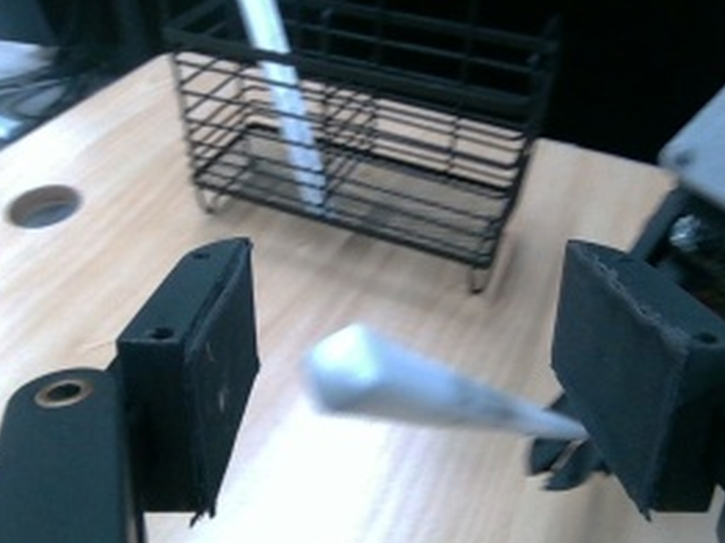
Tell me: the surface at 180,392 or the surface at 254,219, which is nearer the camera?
the surface at 180,392

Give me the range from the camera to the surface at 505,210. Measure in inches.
approx. 13.0 in

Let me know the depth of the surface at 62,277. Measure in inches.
approx. 14.6 in

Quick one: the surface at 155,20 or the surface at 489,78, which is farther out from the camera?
the surface at 155,20

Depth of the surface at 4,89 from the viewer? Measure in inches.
approx. 73.4 in

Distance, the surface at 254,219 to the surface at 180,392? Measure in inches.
approx. 13.7 in

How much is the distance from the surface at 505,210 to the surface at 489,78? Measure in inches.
approx. 37.4 in

